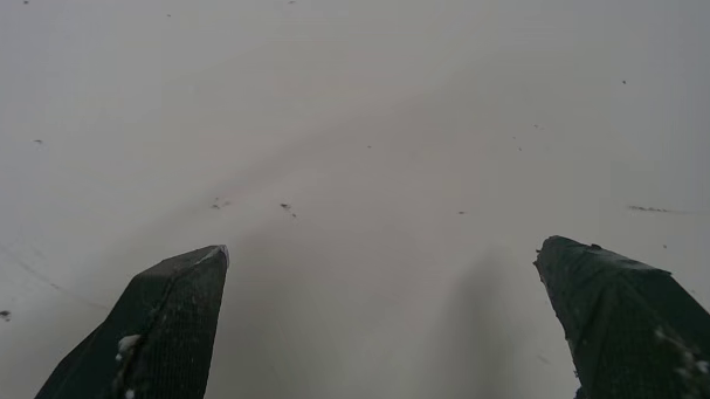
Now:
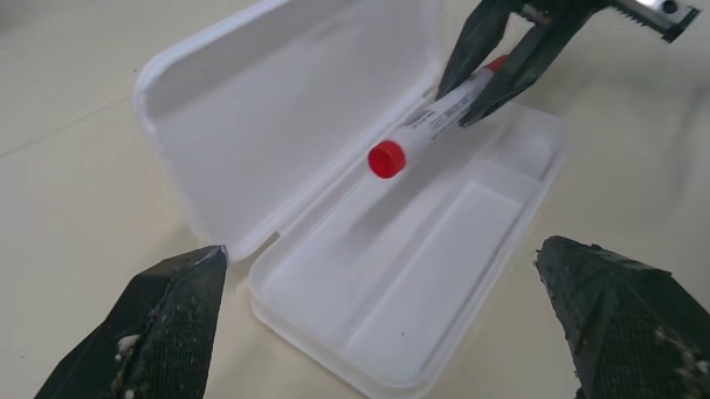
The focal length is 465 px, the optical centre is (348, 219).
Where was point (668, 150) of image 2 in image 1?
out of view
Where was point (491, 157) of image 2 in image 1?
out of view
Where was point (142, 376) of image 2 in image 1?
on the gripper
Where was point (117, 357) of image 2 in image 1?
on the gripper
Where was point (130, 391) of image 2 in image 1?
on the gripper
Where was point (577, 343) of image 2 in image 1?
on the gripper
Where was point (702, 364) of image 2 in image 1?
on the gripper
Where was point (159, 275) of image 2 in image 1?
on the gripper
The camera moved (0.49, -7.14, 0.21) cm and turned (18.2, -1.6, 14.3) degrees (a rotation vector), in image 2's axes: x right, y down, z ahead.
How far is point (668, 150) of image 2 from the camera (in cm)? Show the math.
In image 1: out of view, so can't triangulate
Depth ~ 28.6 cm
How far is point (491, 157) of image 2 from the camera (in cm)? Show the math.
In image 1: out of view, so can't triangulate
Depth ~ 27.2 cm
